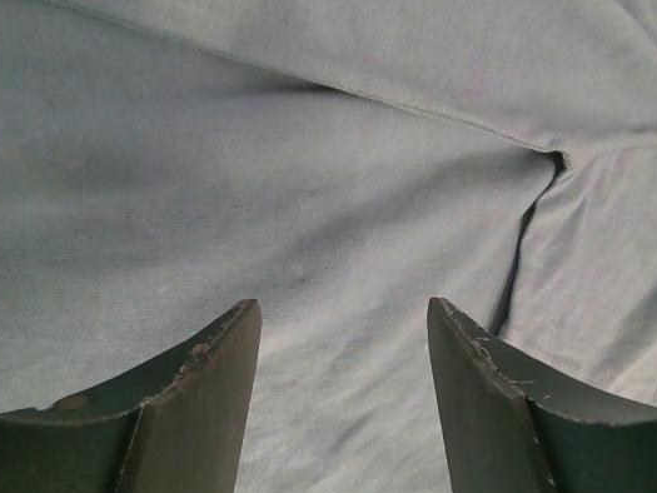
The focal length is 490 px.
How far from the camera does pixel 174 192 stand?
0.518 ft

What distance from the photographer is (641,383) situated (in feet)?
1.050

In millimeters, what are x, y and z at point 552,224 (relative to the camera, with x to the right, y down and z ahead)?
(109, -11, 233)

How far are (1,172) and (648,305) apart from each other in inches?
13.10

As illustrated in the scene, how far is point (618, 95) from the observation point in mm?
221

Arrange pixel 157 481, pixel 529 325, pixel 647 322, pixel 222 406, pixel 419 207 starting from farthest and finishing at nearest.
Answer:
pixel 647 322, pixel 529 325, pixel 419 207, pixel 222 406, pixel 157 481

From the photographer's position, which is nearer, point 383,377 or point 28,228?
point 28,228

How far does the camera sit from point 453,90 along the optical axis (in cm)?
18.7

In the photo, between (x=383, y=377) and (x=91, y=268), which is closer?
(x=91, y=268)

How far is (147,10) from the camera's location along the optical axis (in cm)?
13.9

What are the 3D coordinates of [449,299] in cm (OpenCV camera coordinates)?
(5.5, 2.4, 22.0)

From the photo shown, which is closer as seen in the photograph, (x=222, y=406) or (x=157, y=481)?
(x=157, y=481)

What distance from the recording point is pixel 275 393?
0.635 feet

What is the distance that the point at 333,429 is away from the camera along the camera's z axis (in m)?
0.212

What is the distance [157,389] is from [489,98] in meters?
0.167

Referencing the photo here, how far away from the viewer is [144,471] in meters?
0.067

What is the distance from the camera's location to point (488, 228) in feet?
0.714

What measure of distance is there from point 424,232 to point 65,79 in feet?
0.449

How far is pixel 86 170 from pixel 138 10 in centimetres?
4.8

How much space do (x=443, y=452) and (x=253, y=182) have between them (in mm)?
175

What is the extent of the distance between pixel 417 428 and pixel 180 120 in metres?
0.177

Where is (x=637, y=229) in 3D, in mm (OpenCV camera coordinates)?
(172, -9, 264)

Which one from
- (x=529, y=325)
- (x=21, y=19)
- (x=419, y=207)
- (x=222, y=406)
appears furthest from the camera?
(x=529, y=325)
